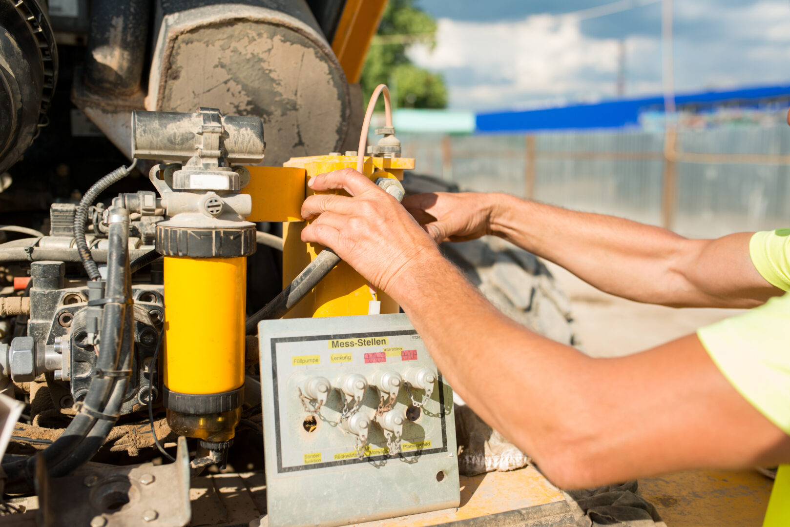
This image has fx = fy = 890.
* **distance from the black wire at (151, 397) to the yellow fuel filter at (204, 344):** 134 mm
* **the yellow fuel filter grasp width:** 87 mm
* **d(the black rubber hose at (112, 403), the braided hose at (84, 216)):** 248 mm
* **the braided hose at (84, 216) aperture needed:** 14 mm
